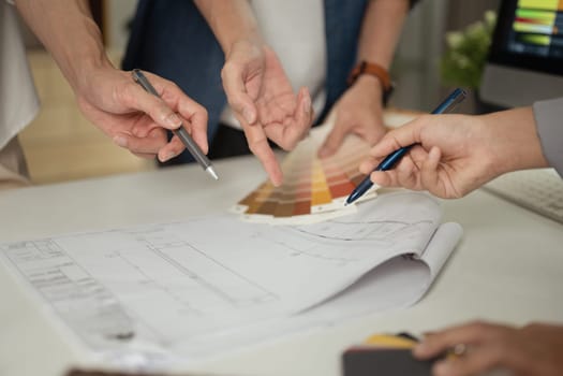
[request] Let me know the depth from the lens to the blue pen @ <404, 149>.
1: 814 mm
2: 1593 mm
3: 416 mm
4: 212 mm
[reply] 1: 814 mm
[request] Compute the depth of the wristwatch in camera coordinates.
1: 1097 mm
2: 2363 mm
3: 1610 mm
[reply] 1: 1097 mm
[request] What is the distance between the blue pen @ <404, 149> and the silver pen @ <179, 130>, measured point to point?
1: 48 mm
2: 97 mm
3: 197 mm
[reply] 3: 197 mm
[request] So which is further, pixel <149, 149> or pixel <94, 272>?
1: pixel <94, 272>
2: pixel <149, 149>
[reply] 2: pixel <149, 149>
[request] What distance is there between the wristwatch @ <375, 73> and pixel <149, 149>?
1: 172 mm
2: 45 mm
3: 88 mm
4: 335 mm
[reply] 4: 335 mm
